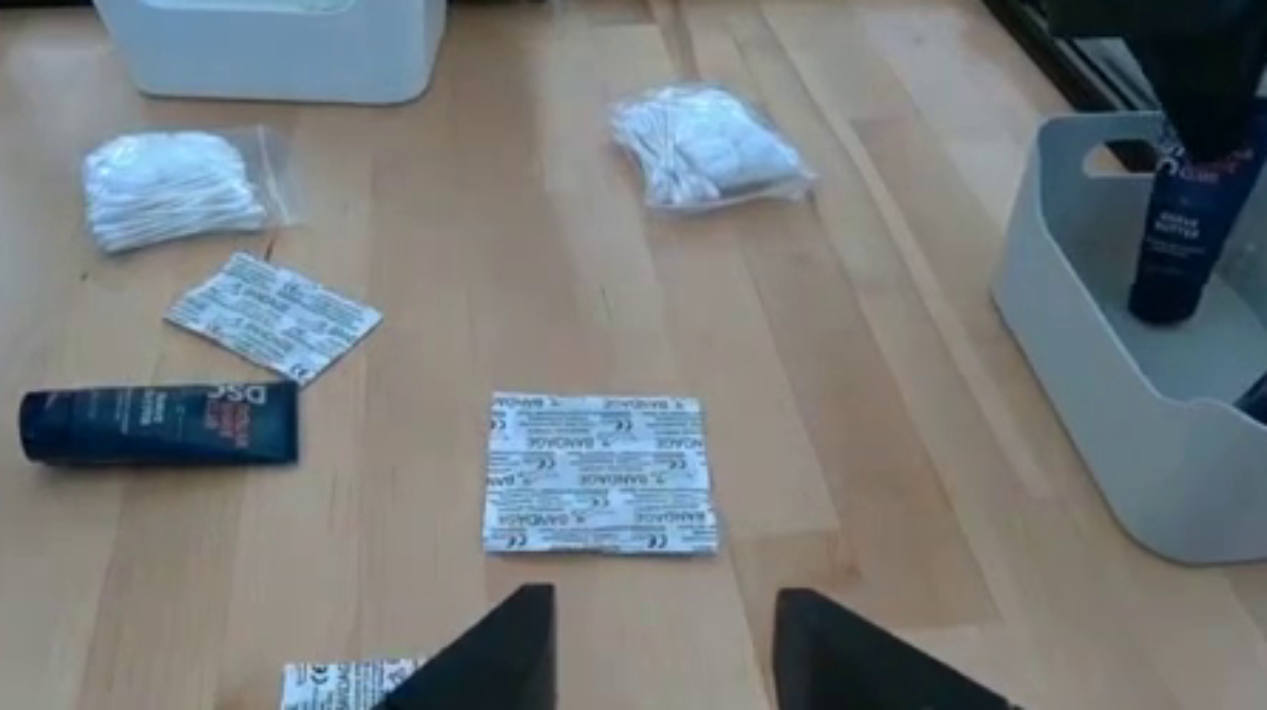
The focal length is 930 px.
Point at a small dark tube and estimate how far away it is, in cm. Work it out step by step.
Position in the image: (1177, 217)
Edges: (1154, 180), (1233, 219)
Apparent size = sqrt((1233 - 1154)^2 + (219 - 180)^2) = 88 px
Physical size ≈ 3.6 cm
Depth = focal length * physical size / apparent size = 930 * 3.6 / 88 = 38.0 cm
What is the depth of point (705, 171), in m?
0.48
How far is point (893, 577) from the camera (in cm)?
34.8
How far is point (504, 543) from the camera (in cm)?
35.4
